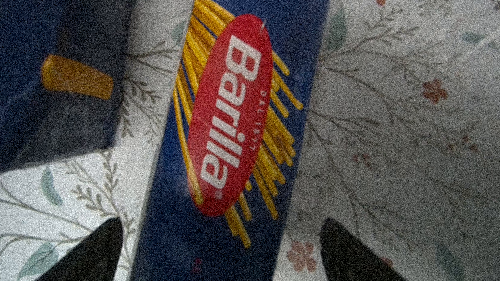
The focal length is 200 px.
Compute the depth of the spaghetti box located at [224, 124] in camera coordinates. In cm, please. 8.1
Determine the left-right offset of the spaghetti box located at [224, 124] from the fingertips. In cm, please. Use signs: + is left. -0.2
